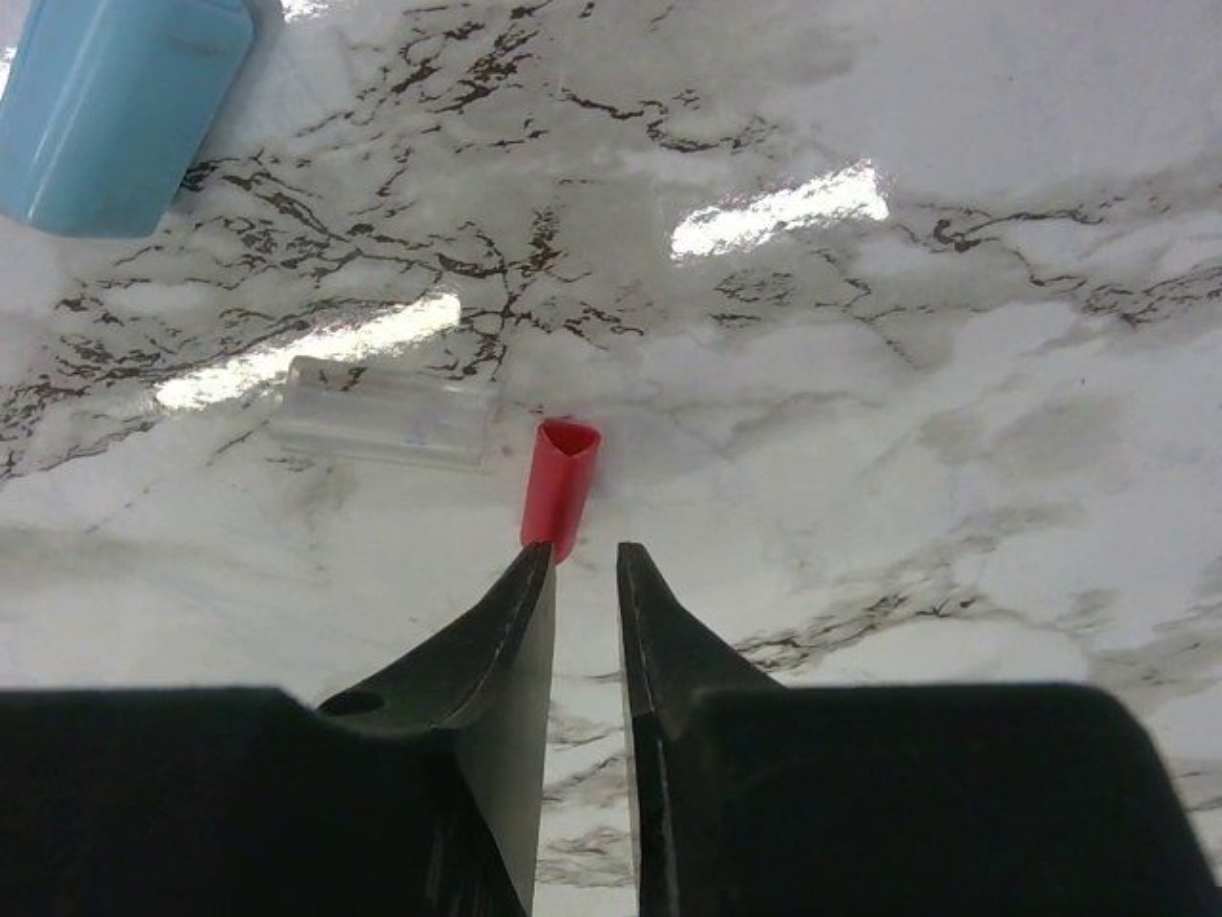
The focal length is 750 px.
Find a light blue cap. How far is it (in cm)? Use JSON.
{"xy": [115, 106], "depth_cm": 9.8}
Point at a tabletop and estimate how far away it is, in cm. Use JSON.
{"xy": [917, 383], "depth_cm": 15.2}
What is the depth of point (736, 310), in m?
0.141
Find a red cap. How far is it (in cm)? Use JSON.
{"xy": [560, 488], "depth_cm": 15.4}
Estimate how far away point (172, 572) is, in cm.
17.1
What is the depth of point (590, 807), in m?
0.239
